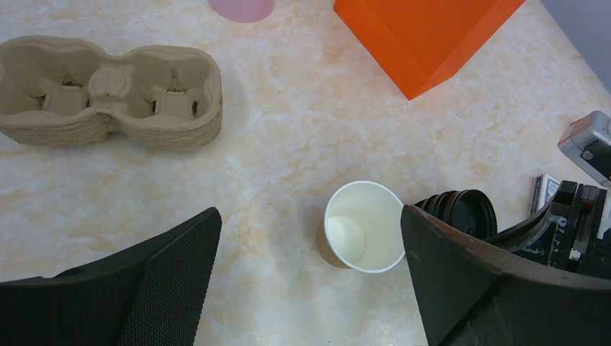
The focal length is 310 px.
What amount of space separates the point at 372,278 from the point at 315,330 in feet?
0.294

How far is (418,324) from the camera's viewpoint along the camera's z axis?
36.3 centimetres

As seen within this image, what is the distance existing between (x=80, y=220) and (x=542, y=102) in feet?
2.375

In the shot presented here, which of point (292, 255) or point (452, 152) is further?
point (452, 152)

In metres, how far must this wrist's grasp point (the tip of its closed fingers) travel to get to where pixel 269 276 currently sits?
0.224

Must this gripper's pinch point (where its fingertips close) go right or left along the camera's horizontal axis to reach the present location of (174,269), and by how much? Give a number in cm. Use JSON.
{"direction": "left", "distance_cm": 4.3}

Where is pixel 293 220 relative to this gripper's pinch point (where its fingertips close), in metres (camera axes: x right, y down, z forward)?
(-0.021, 0.038, 0.228)

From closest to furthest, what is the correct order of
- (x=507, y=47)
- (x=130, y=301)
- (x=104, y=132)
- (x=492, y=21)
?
(x=130, y=301)
(x=104, y=132)
(x=492, y=21)
(x=507, y=47)

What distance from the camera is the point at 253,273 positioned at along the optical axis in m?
0.344

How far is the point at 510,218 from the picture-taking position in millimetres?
446

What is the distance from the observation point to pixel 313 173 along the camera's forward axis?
40.5 centimetres

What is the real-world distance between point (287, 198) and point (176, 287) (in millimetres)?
285

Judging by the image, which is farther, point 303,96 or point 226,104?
point 303,96

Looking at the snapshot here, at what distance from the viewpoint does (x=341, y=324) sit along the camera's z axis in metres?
0.344

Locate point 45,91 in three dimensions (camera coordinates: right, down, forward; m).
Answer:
(-0.283, -0.087, 0.328)

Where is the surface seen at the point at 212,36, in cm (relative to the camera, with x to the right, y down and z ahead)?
(-14.4, -20.0, 45.2)

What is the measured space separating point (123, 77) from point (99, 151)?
10.0 cm

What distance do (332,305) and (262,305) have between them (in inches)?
3.08

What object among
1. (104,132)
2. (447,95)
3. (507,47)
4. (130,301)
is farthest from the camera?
(507,47)

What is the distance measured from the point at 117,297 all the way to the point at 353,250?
325 mm

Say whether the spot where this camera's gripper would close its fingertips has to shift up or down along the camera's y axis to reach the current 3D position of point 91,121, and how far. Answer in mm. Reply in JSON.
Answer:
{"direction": "up", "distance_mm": 69}

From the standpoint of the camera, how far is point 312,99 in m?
0.448

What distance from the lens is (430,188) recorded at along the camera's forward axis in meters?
0.436

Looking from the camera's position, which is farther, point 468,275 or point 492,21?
point 492,21

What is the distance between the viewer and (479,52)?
571 millimetres

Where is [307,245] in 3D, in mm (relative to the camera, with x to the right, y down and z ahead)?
(-4, 86, 369)

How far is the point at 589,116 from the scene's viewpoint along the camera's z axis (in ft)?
0.697
